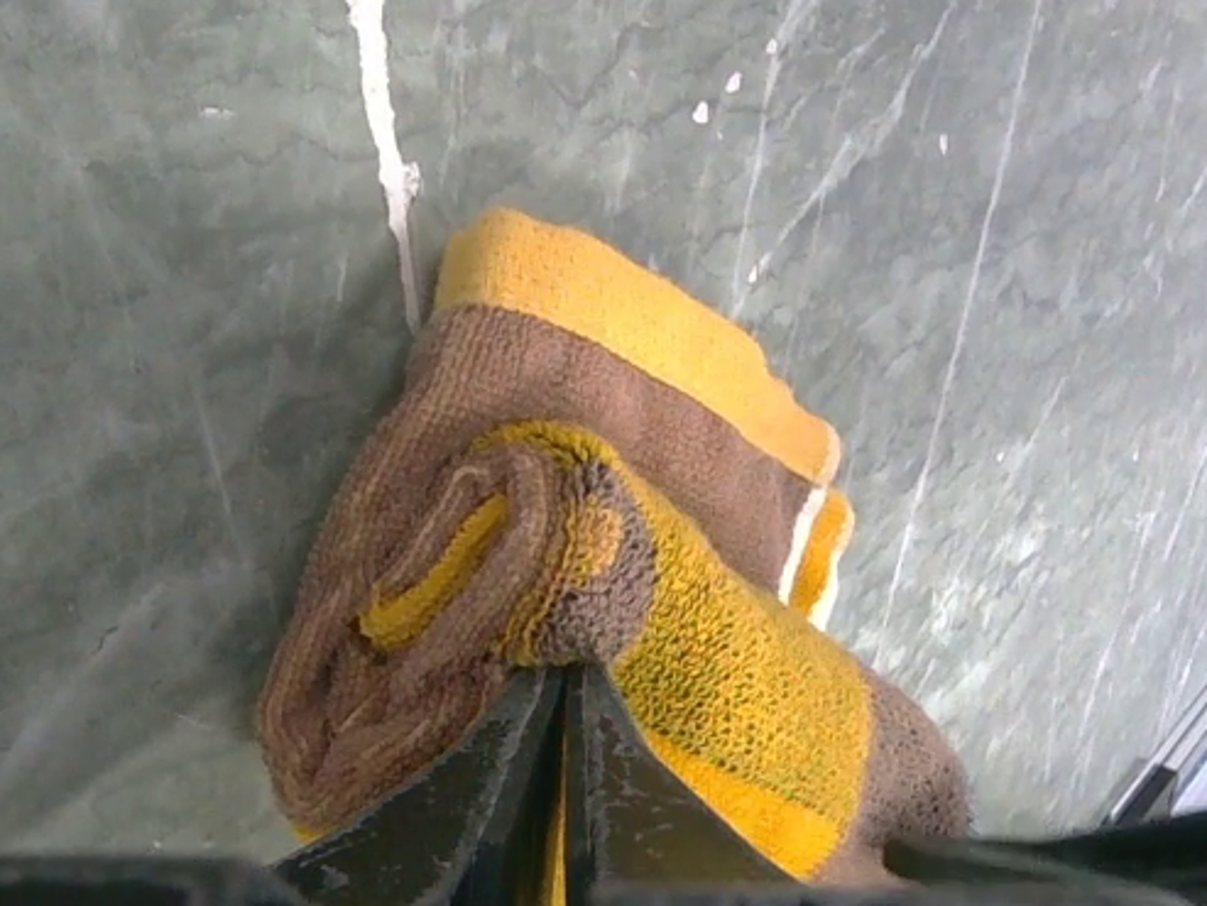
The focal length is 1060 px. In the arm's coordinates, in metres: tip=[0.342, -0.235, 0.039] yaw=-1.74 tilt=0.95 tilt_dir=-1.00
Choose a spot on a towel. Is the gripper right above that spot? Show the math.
Towel: at (588, 512)
Going straight down, the gripper lands at: (407, 615)
Error right in the picture ~ -0.001 m
Error up in the picture ~ 0.026 m
Picture right, in the arm's axes = (cos(yaw), sin(yaw)) = (cos(-1.74), sin(-1.74)) = (-0.168, -0.986)
Picture up, in the arm's axes = (-sin(yaw), cos(yaw)) = (0.986, -0.168)
Move = error right * picture right + error up * picture up = -0.001 * (-0.168, -0.986) + 0.026 * (0.986, -0.168) = (0.026, -0.003) m
Target = tip + move = (0.342, -0.235) + (0.026, -0.003) = (0.368, -0.238) m
Length of the move = sqrt(0.026**2 + (-0.003)**2) = 0.026 m
Lined up (within 0.02 m)? 0.026 >= 0.02, so no
